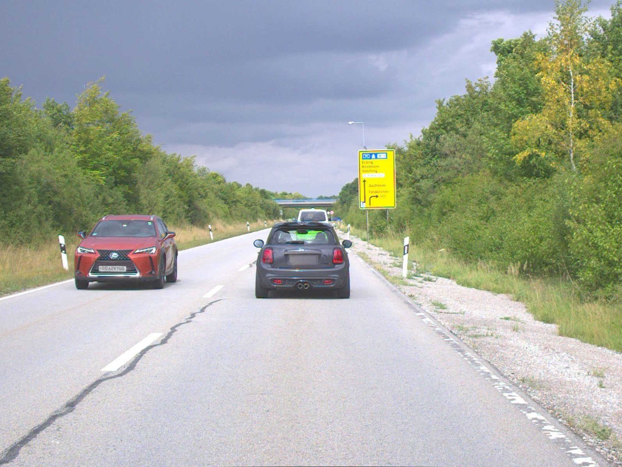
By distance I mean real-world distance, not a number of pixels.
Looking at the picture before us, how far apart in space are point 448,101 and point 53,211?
28.1 meters

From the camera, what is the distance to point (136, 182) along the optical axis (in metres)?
70.2

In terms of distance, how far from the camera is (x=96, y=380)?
11931mm

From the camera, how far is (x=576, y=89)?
3636 centimetres

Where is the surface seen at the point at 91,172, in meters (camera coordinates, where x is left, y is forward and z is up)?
(8.78, 53.44, 2.41)

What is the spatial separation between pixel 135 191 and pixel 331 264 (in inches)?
1829

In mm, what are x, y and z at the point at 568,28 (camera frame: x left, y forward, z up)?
(-7229, 37381, 5732)

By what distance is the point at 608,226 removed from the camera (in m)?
24.0

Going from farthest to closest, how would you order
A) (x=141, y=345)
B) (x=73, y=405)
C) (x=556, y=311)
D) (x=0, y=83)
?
(x=0, y=83), (x=556, y=311), (x=141, y=345), (x=73, y=405)

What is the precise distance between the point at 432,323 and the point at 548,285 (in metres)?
11.4

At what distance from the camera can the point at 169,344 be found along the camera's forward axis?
49.7 ft

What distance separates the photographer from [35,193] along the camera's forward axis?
48.5 m

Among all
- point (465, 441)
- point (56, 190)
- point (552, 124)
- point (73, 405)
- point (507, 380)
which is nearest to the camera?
point (465, 441)

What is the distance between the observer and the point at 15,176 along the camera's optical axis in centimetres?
4573

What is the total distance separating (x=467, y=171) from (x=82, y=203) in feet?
65.6

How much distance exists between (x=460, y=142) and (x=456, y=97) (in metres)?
6.74

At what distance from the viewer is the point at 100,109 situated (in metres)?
65.7

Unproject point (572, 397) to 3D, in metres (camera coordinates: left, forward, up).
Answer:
(-2.26, 11.48, -1.40)

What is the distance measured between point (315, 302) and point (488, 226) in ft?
70.2

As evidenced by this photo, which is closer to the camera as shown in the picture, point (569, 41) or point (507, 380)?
point (507, 380)

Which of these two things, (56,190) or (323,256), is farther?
(56,190)

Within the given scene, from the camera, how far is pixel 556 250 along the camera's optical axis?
30548 millimetres

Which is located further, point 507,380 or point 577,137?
point 577,137
